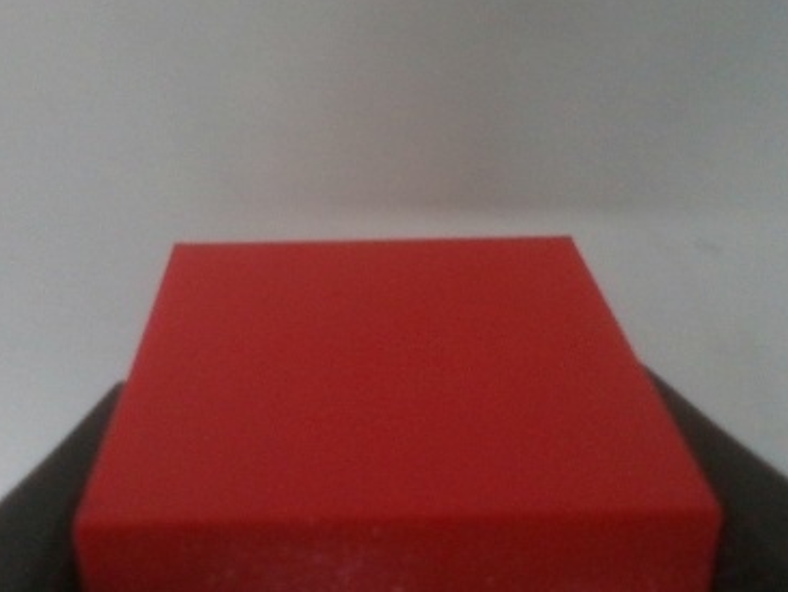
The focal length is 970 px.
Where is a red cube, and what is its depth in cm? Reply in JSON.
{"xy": [391, 431], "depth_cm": 8.3}
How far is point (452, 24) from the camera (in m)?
0.141
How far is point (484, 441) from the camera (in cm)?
8.3
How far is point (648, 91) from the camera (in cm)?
14.6
